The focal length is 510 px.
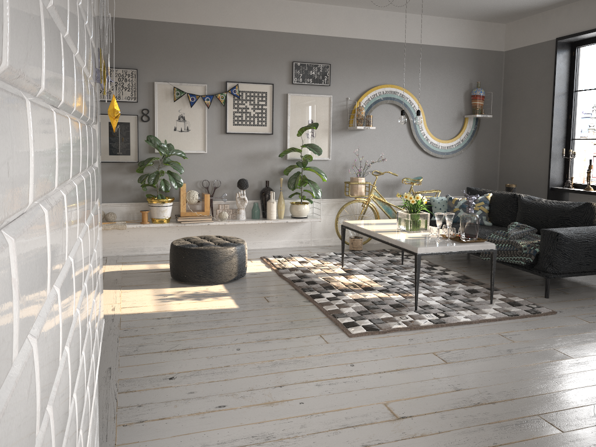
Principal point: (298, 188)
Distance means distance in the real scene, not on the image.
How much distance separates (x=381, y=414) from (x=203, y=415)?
84cm

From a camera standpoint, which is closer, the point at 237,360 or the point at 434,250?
the point at 237,360

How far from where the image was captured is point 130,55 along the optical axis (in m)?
5.67

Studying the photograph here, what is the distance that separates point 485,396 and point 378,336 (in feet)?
3.03

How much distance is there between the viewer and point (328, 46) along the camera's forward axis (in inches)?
251

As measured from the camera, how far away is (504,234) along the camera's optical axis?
5.01 m

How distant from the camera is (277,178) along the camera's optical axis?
249 inches

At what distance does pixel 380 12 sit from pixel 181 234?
372 centimetres

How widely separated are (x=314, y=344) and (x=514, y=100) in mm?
5176

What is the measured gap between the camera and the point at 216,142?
605cm

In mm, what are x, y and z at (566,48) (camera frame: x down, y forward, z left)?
(-1715, 6320, -3289)

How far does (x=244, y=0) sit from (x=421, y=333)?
430 centimetres

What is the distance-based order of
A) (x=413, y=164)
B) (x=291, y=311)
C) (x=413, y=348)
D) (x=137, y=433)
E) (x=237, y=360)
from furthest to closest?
(x=413, y=164)
(x=291, y=311)
(x=413, y=348)
(x=237, y=360)
(x=137, y=433)

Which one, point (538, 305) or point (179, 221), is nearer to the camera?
point (538, 305)

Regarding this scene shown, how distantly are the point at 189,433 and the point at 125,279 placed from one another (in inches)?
110

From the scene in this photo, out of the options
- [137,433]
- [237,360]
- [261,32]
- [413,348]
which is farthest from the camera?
[261,32]

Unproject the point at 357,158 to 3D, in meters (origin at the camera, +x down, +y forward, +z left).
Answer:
(-0.38, 6.64, -0.77)

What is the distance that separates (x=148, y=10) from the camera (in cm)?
569

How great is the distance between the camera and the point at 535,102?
263 inches

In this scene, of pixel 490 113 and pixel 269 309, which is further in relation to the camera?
pixel 490 113

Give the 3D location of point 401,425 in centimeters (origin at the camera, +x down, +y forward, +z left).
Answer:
(108, 235, -47)

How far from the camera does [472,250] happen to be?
4042 mm

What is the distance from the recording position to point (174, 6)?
18.9ft
